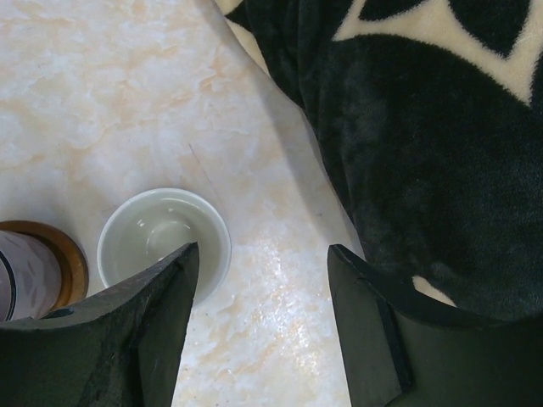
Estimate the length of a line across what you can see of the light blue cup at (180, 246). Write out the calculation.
Actual size ≈ 8.1 cm
Endpoints: (103, 228), (230, 258)
Size in pixels = √((230 - 103)² + (258 - 228)²) = 130 px
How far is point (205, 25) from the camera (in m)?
0.350
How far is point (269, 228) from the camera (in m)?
0.342
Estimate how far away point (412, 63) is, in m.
0.196
